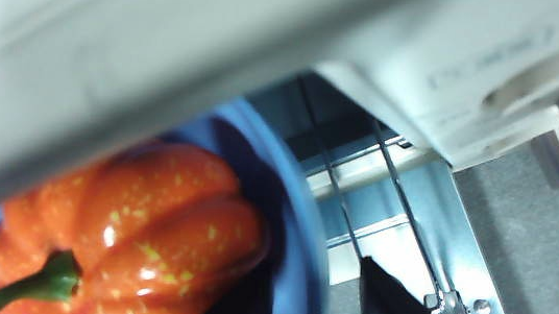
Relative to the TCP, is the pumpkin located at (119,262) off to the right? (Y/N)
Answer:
N
